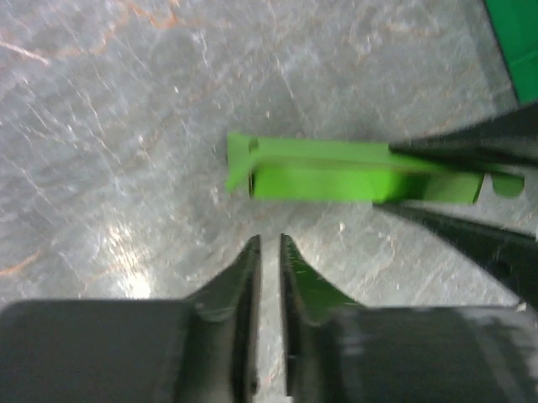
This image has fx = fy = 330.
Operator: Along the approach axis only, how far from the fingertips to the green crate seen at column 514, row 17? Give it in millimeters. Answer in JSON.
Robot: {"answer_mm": 193}
